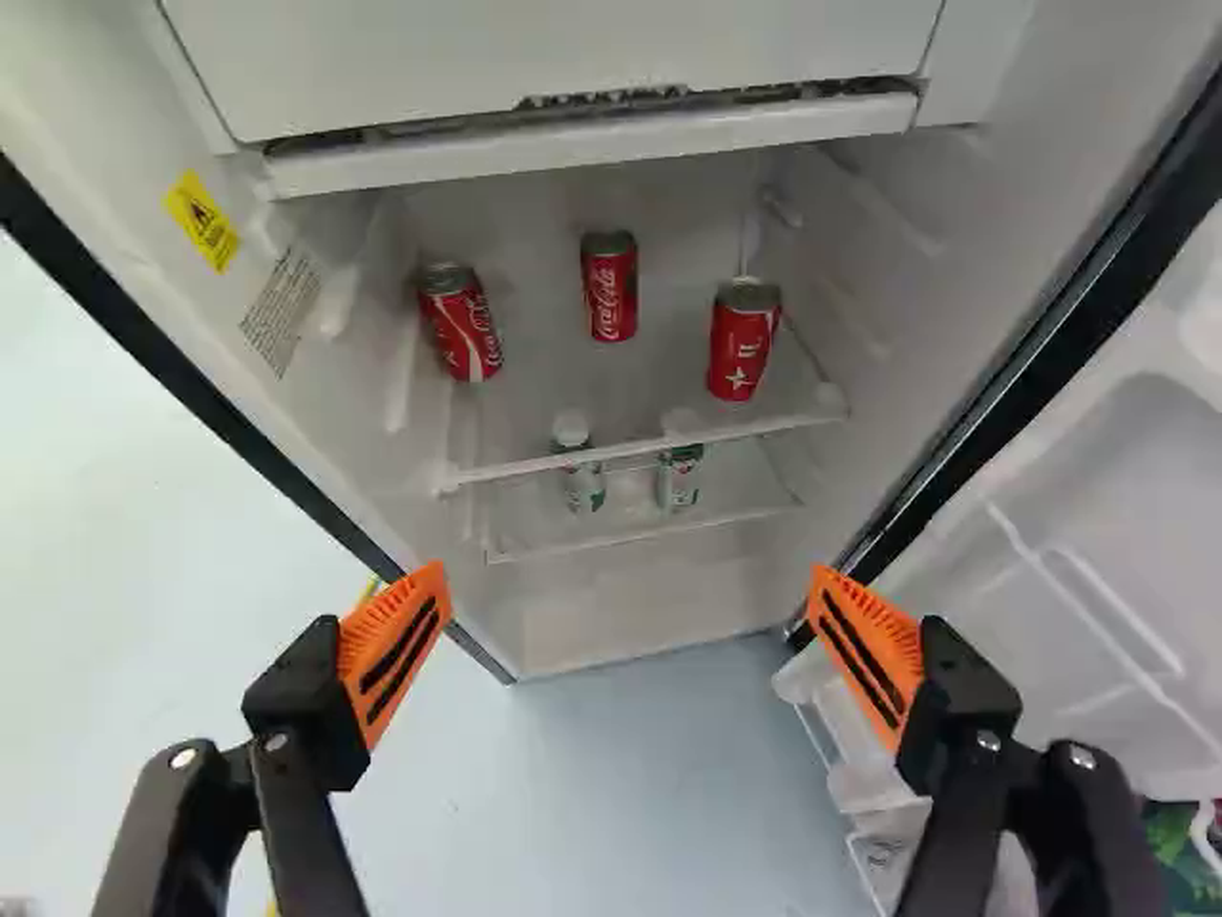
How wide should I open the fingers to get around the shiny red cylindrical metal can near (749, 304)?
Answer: 5.1 cm
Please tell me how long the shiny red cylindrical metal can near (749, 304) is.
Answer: 10.8 cm
